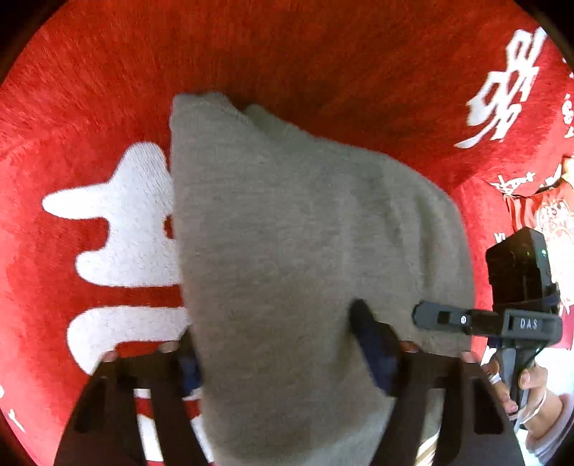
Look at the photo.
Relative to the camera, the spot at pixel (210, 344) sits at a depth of 8 cm.
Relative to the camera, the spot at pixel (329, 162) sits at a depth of 14 cm.
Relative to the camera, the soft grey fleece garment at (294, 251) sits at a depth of 11 cm.
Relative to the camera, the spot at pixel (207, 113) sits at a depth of 10 cm.
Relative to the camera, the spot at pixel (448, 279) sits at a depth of 16 cm.
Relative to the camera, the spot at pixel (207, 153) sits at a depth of 10 cm.
